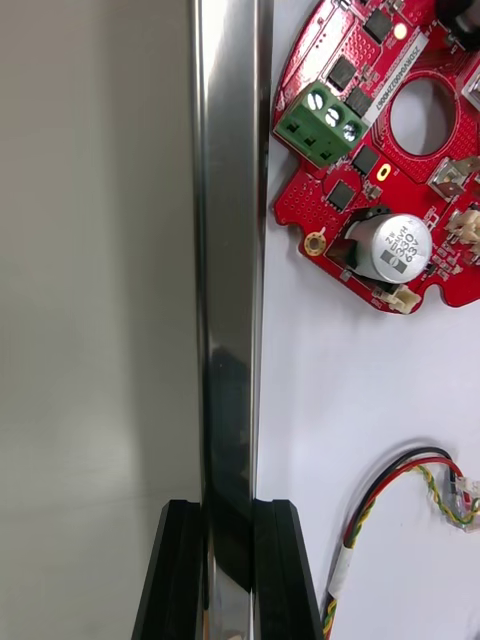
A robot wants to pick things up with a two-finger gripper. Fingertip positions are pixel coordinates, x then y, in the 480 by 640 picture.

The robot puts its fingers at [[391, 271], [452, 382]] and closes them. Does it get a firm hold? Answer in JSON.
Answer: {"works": false, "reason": "finger_hits_object"}

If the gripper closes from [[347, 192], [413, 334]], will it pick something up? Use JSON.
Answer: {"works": true}

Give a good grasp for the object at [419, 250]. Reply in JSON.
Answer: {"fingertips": [[371, 136], [386, 366]]}

